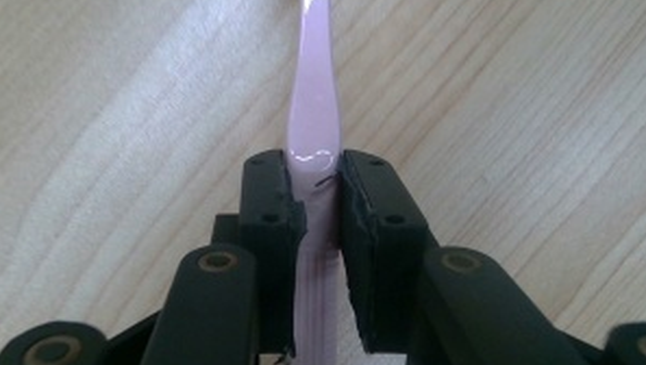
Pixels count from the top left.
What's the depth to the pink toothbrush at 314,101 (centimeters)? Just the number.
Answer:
10.8
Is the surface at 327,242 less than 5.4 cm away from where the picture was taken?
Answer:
No.
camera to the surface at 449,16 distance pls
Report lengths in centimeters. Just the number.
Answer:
14.1
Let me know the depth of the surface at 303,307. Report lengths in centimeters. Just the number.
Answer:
10.7
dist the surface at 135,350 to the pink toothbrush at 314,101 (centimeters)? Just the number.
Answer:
6.5
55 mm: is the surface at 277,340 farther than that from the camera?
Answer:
Yes.
